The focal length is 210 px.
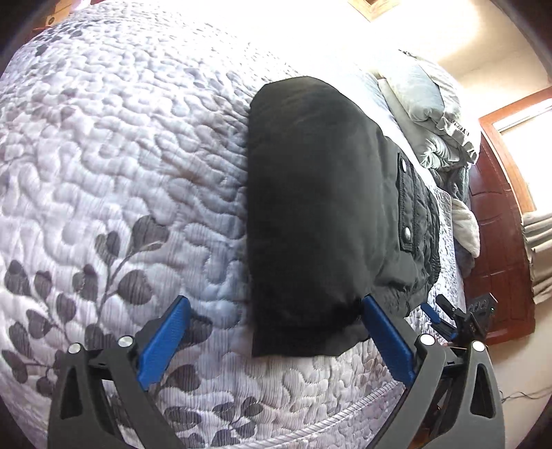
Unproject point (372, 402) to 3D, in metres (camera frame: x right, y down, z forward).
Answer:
(0.142, 0.245, 0.214)

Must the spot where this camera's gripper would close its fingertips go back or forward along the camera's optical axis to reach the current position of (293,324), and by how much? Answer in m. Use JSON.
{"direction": "back", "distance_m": 0.026}

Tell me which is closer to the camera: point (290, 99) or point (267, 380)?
point (267, 380)

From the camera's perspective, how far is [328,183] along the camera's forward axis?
0.430ft

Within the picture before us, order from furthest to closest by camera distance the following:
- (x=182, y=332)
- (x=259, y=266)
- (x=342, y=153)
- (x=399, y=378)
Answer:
(x=342, y=153) > (x=259, y=266) > (x=182, y=332) > (x=399, y=378)

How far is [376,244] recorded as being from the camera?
6.07 inches

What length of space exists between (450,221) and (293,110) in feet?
3.441

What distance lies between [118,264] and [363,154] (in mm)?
201

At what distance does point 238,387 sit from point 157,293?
0.086 meters

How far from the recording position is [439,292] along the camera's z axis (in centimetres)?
47.4

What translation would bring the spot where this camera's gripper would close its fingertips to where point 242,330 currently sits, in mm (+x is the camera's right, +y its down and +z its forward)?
(-23, 32, 6)

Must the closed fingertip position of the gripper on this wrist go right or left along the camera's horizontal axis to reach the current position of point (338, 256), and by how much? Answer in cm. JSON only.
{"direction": "right", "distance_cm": 3.6}

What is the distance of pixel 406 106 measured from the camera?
75.2 cm

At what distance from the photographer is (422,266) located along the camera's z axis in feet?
0.790

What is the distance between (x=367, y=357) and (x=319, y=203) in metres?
0.221

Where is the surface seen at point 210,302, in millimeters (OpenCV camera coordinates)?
(-44, 44, 131)

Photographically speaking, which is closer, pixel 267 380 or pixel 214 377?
pixel 214 377

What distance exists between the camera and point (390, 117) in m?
0.789

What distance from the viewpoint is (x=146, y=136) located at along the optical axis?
133 mm

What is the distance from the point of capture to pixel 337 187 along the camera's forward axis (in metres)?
0.133

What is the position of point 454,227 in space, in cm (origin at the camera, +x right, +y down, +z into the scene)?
(93.2, -4.0, 81.3)

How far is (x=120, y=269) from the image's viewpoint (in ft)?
0.333

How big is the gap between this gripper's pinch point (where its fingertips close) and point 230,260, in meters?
0.042

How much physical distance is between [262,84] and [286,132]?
0.632 feet

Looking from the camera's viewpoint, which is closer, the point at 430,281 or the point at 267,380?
the point at 267,380

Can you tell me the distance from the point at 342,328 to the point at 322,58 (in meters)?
0.839

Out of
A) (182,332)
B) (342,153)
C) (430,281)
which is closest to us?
(182,332)
